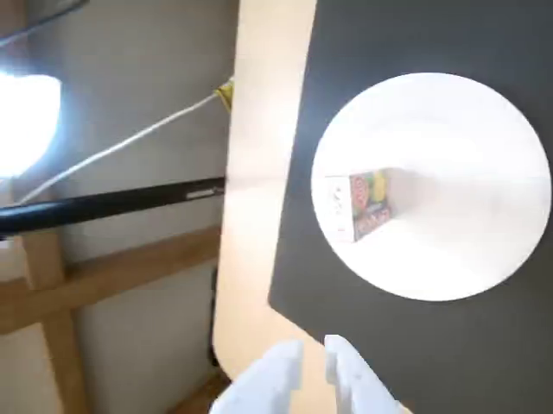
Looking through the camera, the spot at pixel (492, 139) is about 27cm away.
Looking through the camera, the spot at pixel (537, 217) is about 26cm away.
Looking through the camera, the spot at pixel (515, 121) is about 26cm away.
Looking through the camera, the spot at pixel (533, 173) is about 26cm away.
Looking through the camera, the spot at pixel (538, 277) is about 28cm away.
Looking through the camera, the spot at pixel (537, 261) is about 27cm away.
